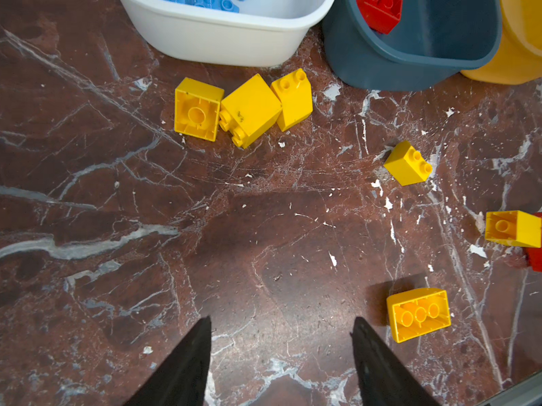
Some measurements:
A gripper closing on the yellow square seen at (197, 97) needs an opening of about 3.2 cm.
From the viewpoint of this photo, the yellow square seen at (197, 97) is 16.6 cm away.
